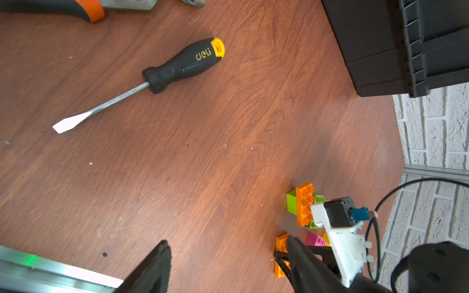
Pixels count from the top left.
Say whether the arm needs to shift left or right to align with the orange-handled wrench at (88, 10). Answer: left
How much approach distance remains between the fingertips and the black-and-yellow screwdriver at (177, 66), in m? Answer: 0.110
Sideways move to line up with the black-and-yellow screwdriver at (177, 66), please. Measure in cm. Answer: left 5.1
